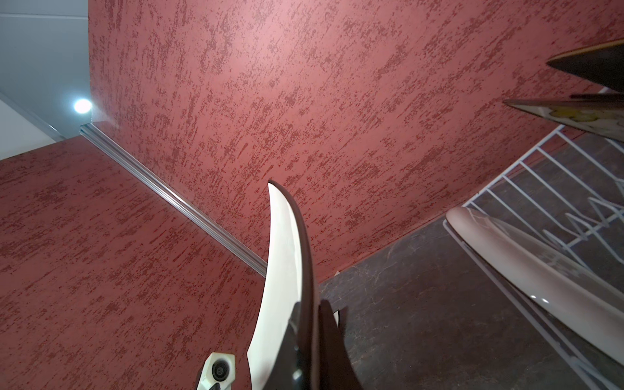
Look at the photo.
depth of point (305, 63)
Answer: 17.8in
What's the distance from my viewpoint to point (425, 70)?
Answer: 16.0in
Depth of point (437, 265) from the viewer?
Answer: 17.5in
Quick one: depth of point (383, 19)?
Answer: 15.1in
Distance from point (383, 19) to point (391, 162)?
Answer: 10.3in
